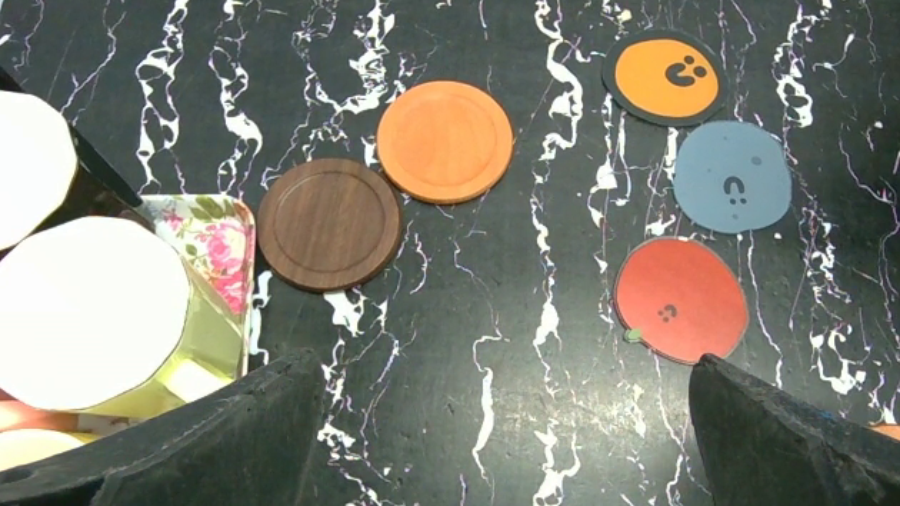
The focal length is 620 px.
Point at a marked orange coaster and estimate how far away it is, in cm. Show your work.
Location: (443, 127)
Edge pixels: (377, 142), (512, 142)
Apparent size = 512 - 377 = 135 px
Real size: about 8.9 cm
Distance from the camera = focal length * real size / apparent size = 620 * 8.9 / 135 = 40.9 cm
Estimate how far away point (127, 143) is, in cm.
40.0
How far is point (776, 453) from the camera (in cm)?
10.2
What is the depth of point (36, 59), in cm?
41.2
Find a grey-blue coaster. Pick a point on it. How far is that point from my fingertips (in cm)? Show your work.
Where the fingertips would meet: pixel (504, 365), depth: about 14.9 cm
Grey-blue coaster: pixel (729, 175), depth: about 42.5 cm
Forward = object depth - fingertip depth = 42.5 - 14.9 = 27.6 cm
Right of the fingertips: about 15.0 cm
Down from the fingertips: about -9.8 cm
Total distance = sqrt(forward^2 + right^2 + down^2) = sqrt(27.6^2 + 15.0^2 + (-9.8)^2) = 32.9 cm
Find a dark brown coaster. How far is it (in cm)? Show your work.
Location: (330, 232)
Edge pixels: (259, 225), (400, 225)
Apparent size = 400 - 259 = 141 px
Real size: about 8.7 cm
Distance from the camera = focal length * real size / apparent size = 620 * 8.7 / 141 = 38.3 cm
